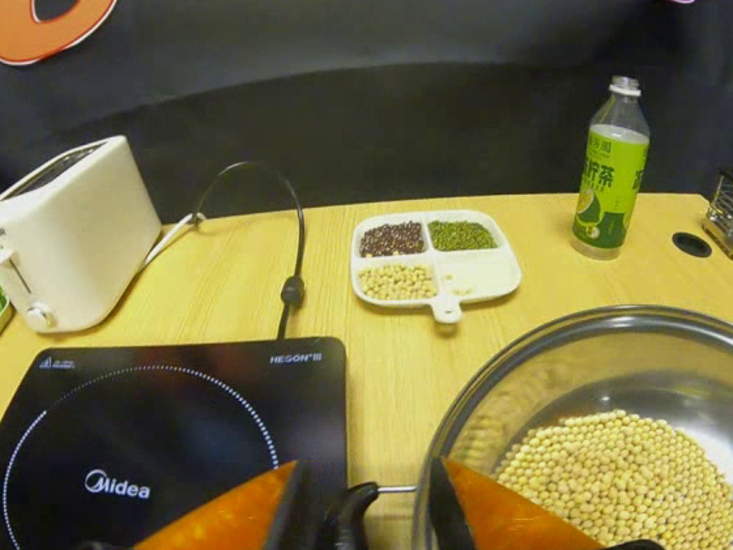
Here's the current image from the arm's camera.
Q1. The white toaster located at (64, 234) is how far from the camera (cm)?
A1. 29.6 cm

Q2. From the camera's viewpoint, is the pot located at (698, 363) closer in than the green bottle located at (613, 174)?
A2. Yes

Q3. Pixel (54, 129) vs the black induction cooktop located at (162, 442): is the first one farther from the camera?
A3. Yes

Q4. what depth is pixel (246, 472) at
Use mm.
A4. 178 mm

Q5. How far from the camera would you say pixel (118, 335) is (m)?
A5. 0.339 m

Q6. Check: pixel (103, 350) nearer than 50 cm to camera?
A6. Yes

